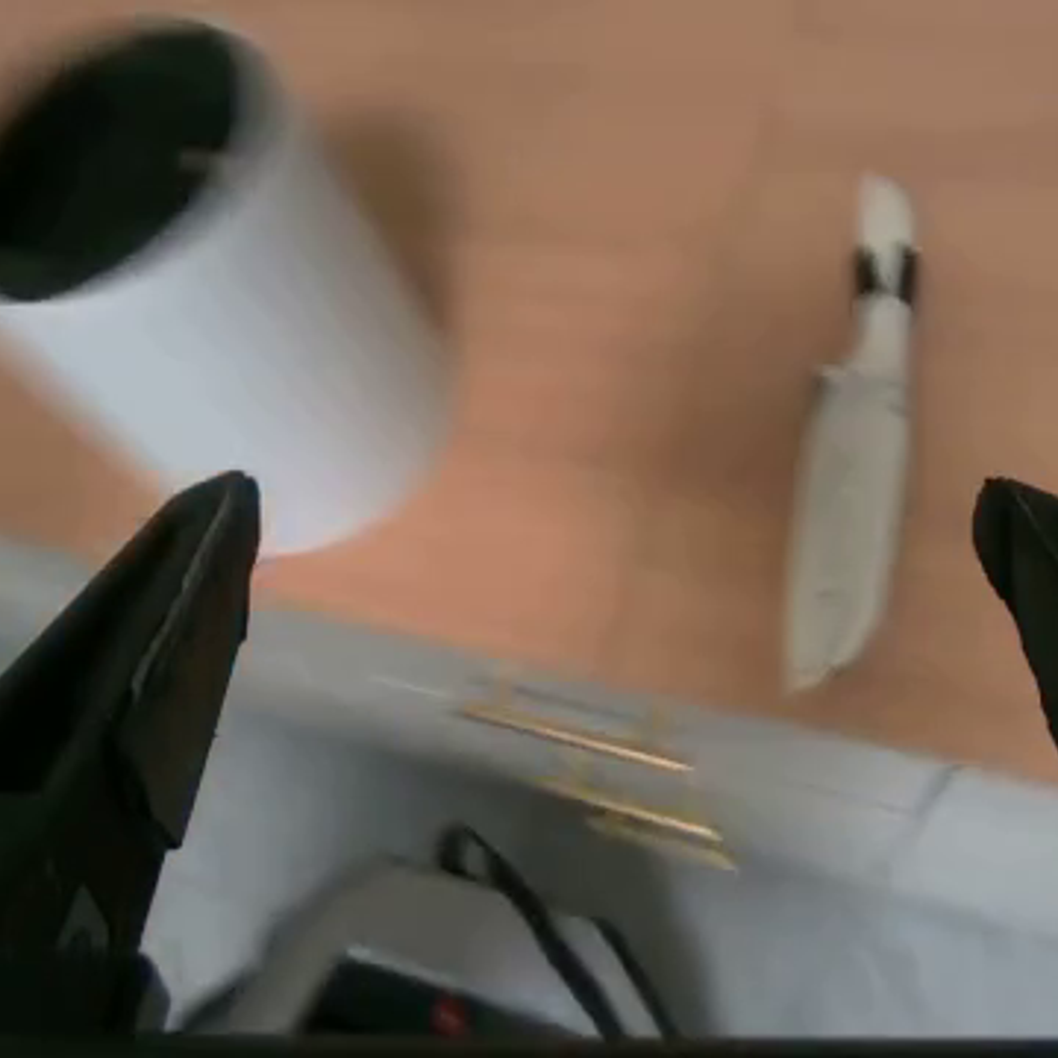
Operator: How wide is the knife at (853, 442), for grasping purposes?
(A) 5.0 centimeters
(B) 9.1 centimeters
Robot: (A)
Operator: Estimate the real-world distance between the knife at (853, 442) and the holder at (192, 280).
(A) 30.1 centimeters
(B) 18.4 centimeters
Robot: (A)
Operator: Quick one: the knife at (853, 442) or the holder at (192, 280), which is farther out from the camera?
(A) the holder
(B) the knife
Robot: (B)
